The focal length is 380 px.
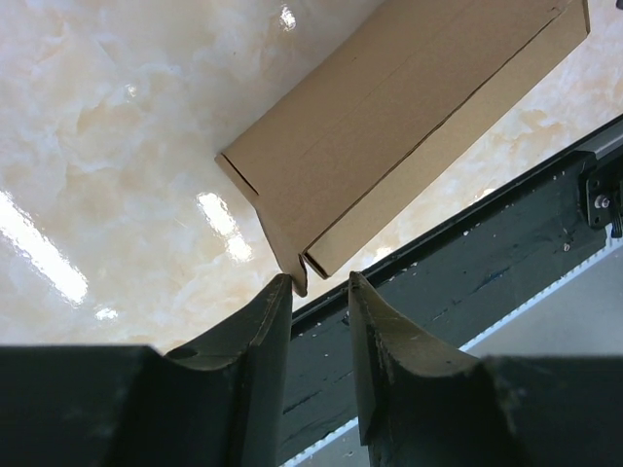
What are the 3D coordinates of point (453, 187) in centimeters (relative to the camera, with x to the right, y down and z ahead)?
(11.0, -3.8, 30.5)

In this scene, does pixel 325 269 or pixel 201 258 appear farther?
pixel 201 258

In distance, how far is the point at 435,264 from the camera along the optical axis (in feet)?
1.068

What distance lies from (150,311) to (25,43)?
16.2cm

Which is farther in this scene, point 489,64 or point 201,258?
point 201,258

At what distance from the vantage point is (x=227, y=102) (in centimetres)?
22.2

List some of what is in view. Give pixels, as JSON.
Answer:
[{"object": "carton", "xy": [409, 127]}]

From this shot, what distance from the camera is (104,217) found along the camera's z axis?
8.65 inches

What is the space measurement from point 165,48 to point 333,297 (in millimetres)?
203

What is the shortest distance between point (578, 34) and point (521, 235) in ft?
0.665

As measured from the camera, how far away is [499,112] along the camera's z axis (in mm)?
183

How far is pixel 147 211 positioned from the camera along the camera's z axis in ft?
0.746

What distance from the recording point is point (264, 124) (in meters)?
0.218

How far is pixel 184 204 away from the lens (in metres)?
0.234

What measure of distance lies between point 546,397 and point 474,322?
1.200ft

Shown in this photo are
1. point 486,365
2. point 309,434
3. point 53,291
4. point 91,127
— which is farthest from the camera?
point 309,434

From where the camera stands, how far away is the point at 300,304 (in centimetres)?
29.2

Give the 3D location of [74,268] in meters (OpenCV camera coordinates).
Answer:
(-0.143, 0.020, 0.223)
